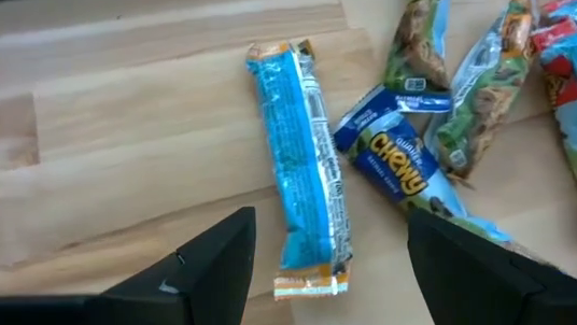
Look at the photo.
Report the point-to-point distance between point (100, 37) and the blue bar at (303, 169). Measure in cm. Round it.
13 cm
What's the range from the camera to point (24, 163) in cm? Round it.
17 cm
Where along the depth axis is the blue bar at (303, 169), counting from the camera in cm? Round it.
17 cm
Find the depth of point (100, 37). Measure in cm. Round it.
19 cm
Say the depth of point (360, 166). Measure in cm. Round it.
18 cm
